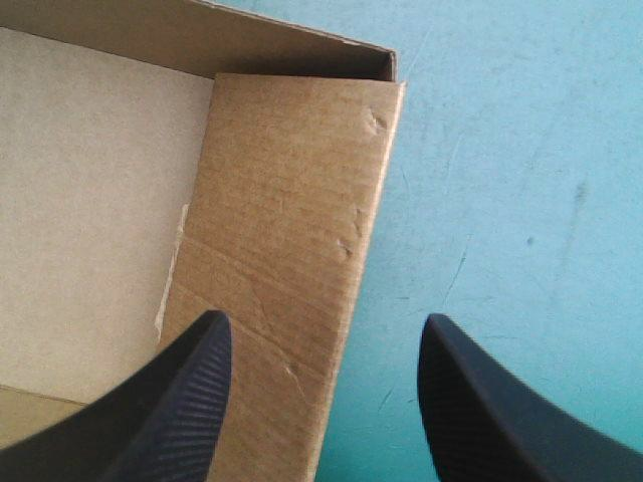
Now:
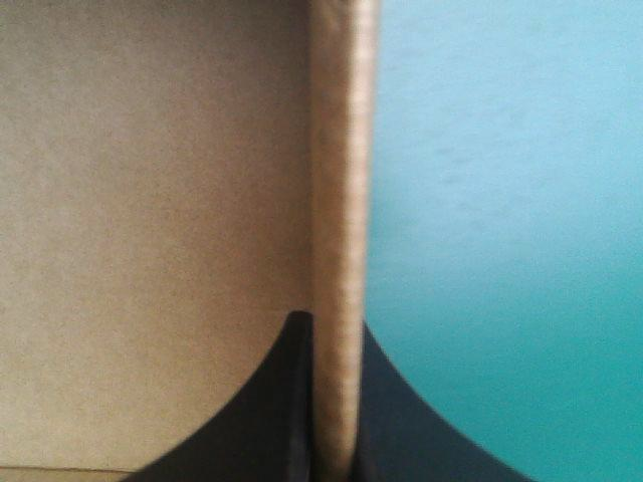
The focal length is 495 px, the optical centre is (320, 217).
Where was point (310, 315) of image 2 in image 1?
on the gripper
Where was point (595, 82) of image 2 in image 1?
out of view
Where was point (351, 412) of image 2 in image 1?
moved
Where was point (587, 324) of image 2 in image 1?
out of view
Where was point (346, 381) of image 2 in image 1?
moved
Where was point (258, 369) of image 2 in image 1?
on the gripper
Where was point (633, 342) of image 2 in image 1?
out of view
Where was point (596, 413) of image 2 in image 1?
out of view
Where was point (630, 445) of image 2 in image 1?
out of view
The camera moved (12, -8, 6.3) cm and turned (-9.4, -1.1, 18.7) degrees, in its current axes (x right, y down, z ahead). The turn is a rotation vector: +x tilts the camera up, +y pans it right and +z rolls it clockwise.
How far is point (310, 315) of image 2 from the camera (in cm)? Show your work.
Match in image 1: it moves with the camera, so can't triangulate
Depth ≈ 11.5 cm
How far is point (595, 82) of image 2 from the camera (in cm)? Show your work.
Match in image 1: out of view, so can't triangulate
Depth ≈ 19.2 cm
